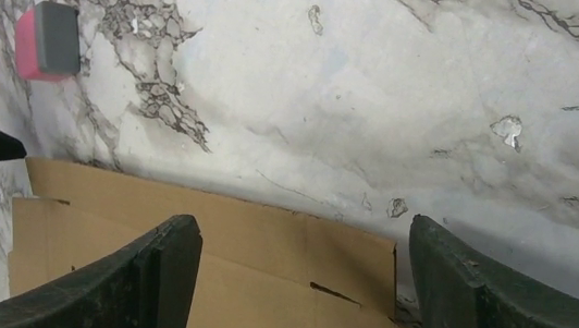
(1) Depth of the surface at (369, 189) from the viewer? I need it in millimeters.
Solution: 170
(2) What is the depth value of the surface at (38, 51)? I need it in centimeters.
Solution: 29.6
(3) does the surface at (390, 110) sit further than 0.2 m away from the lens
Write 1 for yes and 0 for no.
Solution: 0
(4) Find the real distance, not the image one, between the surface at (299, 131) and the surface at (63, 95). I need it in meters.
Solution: 0.207
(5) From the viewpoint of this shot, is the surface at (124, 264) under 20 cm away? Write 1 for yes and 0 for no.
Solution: 1
